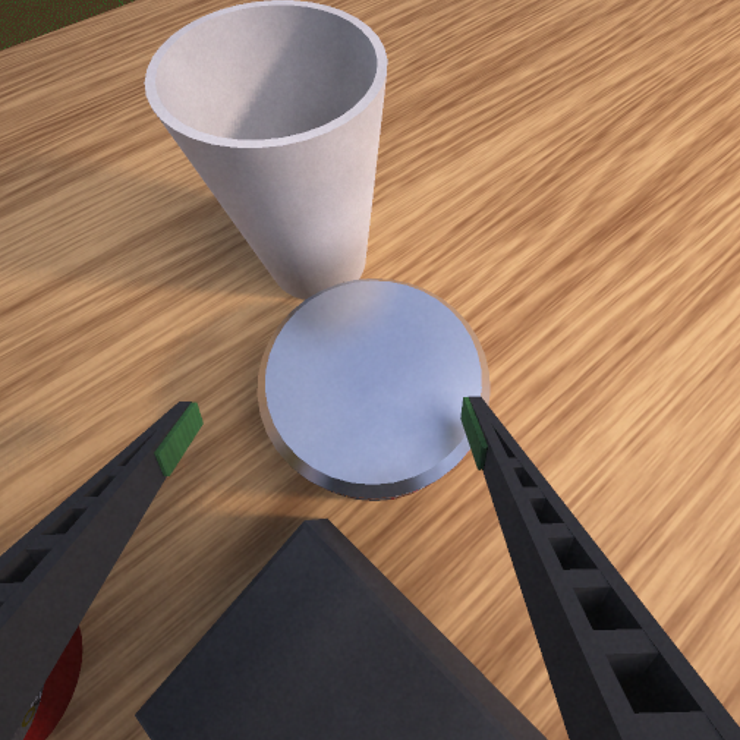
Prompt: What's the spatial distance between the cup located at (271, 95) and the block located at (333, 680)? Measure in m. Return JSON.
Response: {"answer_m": 0.191}

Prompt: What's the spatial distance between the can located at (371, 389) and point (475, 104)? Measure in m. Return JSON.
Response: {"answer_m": 0.221}

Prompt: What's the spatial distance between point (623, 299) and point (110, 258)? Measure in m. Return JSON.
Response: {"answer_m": 0.266}

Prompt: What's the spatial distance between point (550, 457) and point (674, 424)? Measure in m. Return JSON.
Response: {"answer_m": 0.058}

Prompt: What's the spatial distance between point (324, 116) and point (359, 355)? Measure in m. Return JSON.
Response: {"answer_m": 0.100}

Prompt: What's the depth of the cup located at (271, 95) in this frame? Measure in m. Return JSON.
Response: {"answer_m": 0.141}

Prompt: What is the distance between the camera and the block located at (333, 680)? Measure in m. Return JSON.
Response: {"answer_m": 0.088}

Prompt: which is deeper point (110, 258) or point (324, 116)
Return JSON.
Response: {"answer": "point (110, 258)"}

